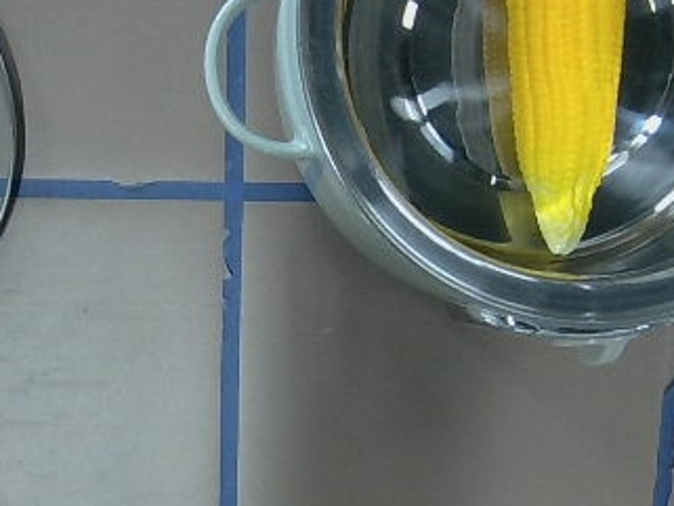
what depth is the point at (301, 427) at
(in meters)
About 0.526 meters.

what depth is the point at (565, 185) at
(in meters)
About 0.442 meters.

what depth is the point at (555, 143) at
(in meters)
About 0.436 meters.

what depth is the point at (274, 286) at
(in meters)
About 0.519 meters.

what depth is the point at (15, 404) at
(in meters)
About 0.513 meters.

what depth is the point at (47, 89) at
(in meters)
About 0.501 meters.

